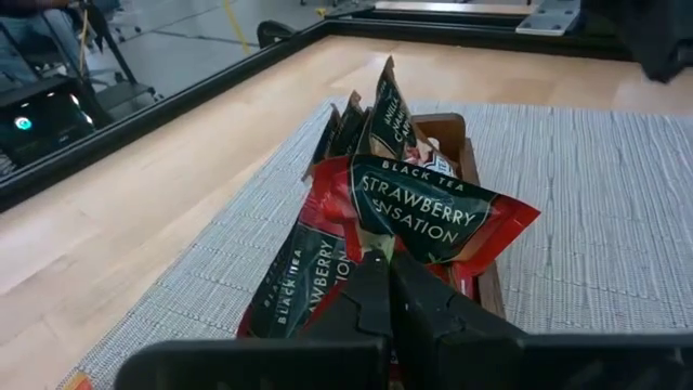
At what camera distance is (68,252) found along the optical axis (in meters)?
0.260

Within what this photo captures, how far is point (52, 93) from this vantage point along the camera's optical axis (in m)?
1.959

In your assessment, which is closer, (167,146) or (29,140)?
(167,146)

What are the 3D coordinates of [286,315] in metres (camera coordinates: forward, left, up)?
(0.112, 0.020, -0.038)

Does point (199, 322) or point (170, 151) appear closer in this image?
point (199, 322)

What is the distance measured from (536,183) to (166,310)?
251 millimetres

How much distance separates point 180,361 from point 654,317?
20.7 cm

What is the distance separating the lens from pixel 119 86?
9.903 ft

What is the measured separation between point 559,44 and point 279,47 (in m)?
0.355

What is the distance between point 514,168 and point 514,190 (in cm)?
2.4

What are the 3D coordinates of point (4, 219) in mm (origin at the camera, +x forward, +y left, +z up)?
(307, 305, -18)

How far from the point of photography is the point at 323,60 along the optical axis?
0.484 m

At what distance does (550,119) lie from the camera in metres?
0.294

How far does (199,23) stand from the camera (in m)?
4.623

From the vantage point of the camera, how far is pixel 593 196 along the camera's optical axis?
22.3cm

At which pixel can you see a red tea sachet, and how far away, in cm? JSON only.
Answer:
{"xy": [433, 211], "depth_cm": 11.6}

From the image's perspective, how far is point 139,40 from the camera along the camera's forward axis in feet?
14.297

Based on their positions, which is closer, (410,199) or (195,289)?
(410,199)
